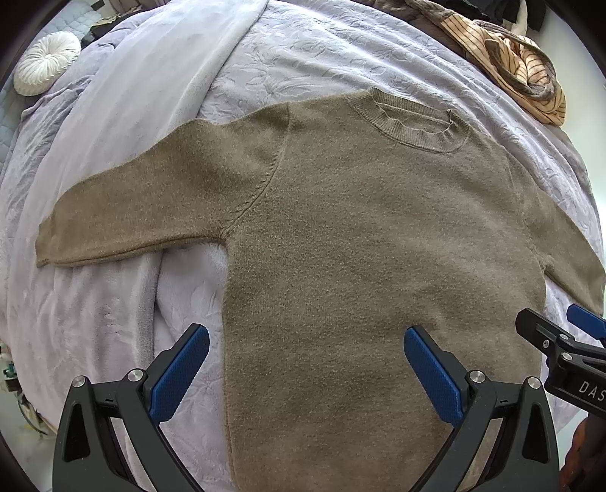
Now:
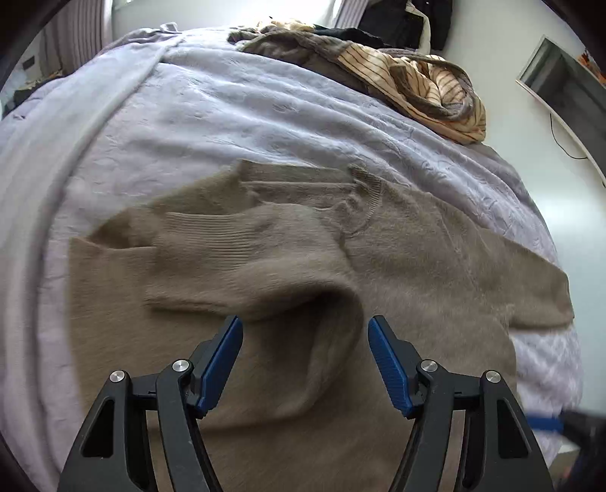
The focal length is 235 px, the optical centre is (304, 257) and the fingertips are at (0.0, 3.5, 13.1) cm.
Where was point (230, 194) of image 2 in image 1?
[367, 107]
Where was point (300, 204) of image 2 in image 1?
[413, 127]
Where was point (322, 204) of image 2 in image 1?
[427, 129]
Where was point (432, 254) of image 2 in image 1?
[497, 187]
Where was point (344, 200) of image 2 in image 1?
[442, 131]
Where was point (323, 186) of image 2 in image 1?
[428, 119]
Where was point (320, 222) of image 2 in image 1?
[426, 140]
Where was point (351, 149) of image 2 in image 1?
[450, 99]
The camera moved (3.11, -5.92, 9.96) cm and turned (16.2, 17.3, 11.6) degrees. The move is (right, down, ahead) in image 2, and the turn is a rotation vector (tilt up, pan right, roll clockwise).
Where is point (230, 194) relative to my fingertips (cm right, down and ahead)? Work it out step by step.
Match in image 1: (367, 107)
Lens distortion: too large to triangulate
Depth by eye ≈ 20.0 cm
Right of the camera ≈ -6.7 cm
Down from the camera ≈ -5.7 cm
Offset = (right, down, depth) - fingertips = (-6.7, -5.7, 20.0) - (0.0, 3.5, 13.1) = (-6.7, -9.2, 6.9) cm
Is that point where the fingertips would close? no
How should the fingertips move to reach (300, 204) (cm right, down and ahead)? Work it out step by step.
Match in image 1: (413, 127)
Lens distortion: too large to triangulate
Depth by eye ≈ 21.7 cm
Right of the camera = (x - centre x) · depth / focal length = (300 - 304) · 21.7 / 235 = -0.4 cm
Down from the camera = (y - centre y) · depth / focal length = (204 - 257) · 21.7 / 235 = -4.9 cm
Offset = (right, down, depth) - fingertips = (-0.4, -4.9, 21.7) - (0.0, 3.5, 13.1) = (-0.4, -8.4, 8.6) cm
Is that point where the fingertips would close? no
